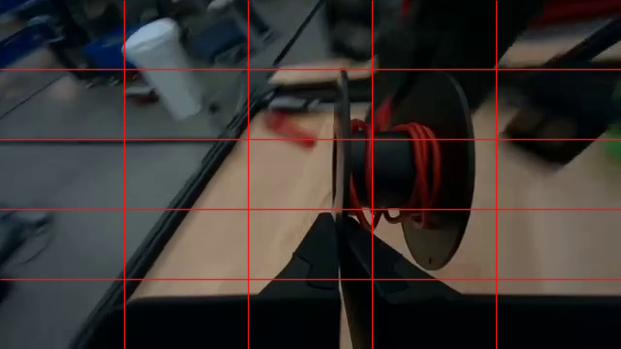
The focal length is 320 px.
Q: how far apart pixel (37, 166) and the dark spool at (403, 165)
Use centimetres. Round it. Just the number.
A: 338
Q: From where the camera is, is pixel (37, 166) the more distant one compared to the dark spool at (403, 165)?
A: Yes.
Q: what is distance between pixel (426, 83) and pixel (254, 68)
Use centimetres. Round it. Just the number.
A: 243
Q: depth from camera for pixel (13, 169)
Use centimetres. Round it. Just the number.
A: 265
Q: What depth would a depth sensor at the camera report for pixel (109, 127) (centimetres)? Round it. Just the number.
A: 276
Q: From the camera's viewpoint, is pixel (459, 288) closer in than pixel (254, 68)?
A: Yes.
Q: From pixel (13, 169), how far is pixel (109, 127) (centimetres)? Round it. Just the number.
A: 84
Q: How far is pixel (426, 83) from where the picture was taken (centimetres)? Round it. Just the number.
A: 13
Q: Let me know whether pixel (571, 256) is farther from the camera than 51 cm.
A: No.
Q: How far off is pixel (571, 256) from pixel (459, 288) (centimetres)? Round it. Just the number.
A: 11
